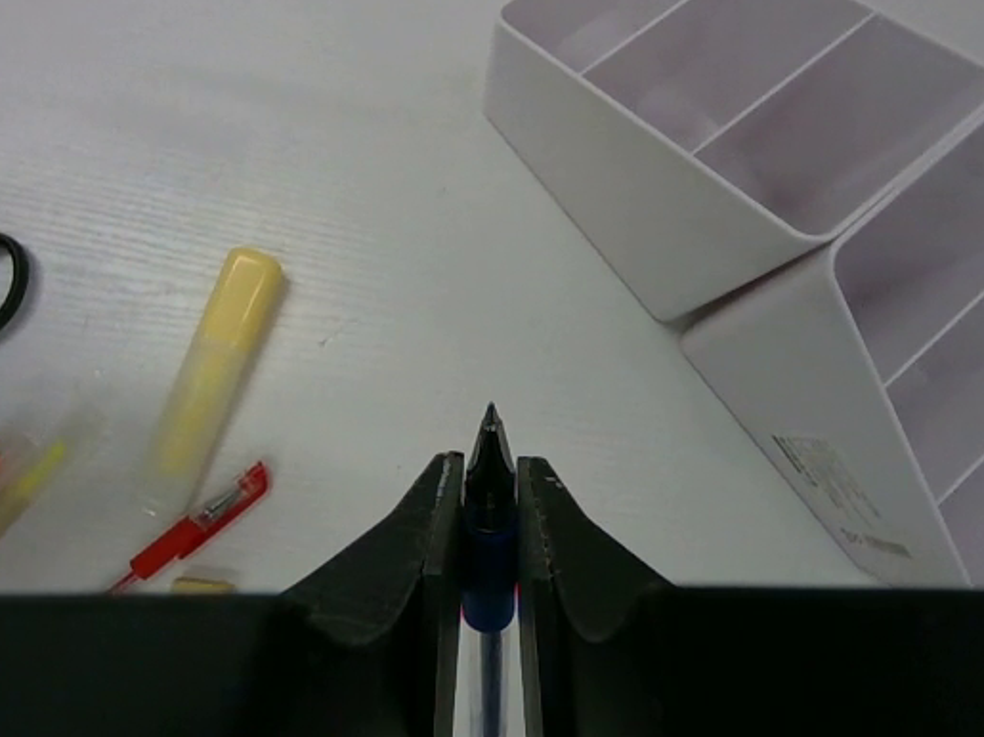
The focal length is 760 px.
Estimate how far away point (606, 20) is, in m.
0.322
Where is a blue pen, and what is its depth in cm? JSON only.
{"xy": [488, 550], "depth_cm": 12.7}
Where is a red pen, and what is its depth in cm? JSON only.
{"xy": [195, 527], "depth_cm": 30.8}
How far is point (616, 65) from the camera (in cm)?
27.5
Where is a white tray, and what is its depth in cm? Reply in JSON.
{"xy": [709, 107], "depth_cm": 35.5}
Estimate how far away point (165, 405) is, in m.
0.319
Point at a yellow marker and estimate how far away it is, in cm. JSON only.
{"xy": [241, 304], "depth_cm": 31.6}
